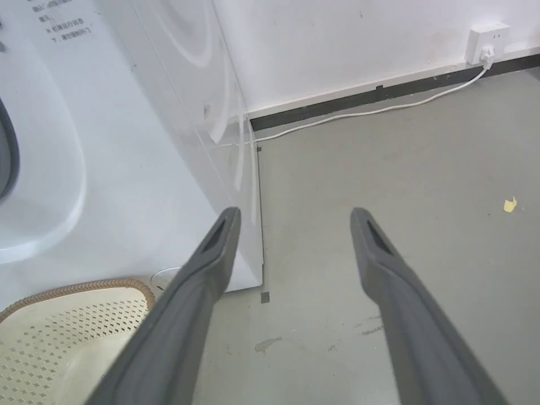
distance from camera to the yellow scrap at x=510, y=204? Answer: About 50.6 cm.
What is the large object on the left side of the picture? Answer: It is a white washing machine.
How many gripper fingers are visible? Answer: Two gripper fingers are visible.
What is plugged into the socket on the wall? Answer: A white power cord.
